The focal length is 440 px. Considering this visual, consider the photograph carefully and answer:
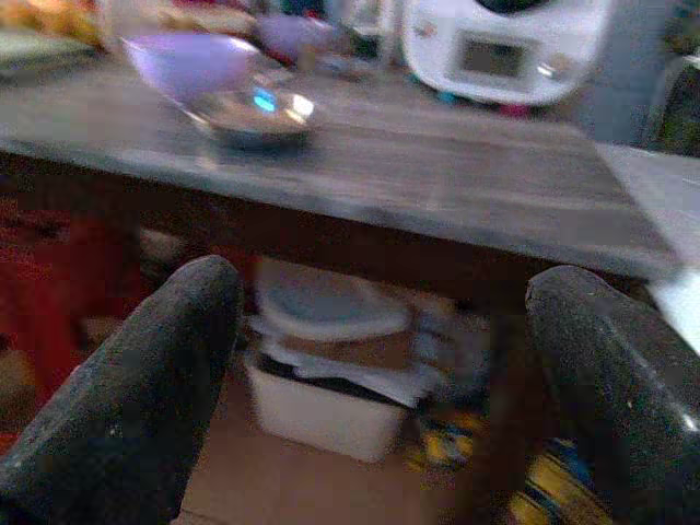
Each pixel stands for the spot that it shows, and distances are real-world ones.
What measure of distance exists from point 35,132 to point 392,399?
65.8 centimetres

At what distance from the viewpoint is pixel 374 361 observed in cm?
83.4

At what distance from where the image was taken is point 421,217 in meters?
0.364

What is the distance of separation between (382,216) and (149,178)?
0.684ft

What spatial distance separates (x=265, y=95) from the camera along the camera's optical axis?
0.503m

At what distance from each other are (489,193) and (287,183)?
0.190 meters

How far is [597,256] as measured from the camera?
0.347 metres

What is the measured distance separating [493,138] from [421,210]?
0.258 meters

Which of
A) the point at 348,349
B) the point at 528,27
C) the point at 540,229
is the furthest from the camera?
the point at 348,349

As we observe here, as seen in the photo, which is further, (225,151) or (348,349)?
(348,349)

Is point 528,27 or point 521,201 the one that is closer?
point 521,201

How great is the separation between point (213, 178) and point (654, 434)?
373mm

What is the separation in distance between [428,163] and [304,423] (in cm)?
61.6

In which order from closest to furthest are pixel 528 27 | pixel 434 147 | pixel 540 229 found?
pixel 540 229 < pixel 434 147 < pixel 528 27

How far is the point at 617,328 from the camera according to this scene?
0.072 meters

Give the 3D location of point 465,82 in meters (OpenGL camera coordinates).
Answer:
(0.174, 0.262, -0.667)

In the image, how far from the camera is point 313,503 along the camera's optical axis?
0.867 metres

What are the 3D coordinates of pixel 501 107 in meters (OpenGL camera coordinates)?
(0.233, 0.228, -0.678)

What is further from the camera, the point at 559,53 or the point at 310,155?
the point at 559,53

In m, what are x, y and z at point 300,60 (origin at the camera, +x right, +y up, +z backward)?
(-0.090, 0.355, -0.803)

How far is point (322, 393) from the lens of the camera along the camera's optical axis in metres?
0.812

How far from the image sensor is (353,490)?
896 millimetres

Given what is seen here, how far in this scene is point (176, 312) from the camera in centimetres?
7.4
